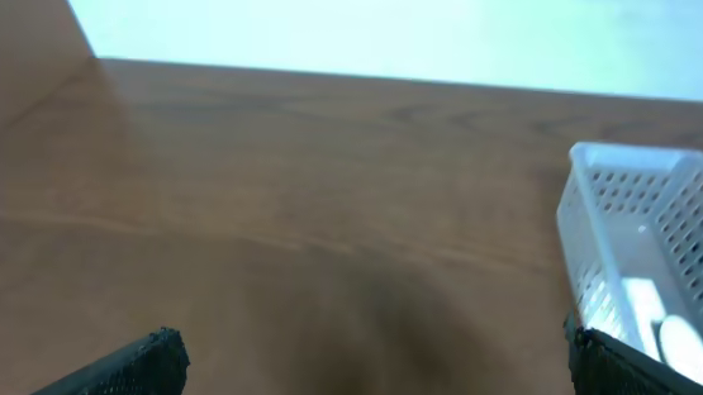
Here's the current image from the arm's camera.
Of the two, pixel (x=422, y=152) and pixel (x=157, y=87), the farther is pixel (x=157, y=87).
The distance from pixel (x=241, y=65) to pixel (x=422, y=152) is 35 centimetres.
The estimated depth of pixel (x=148, y=390) from the camera is 8 centimetres.
Pixel (x=574, y=212) appears at a camera distance of 38 centimetres.
Relative to the camera, pixel (x=241, y=65) sits at a depth of 68 centimetres.
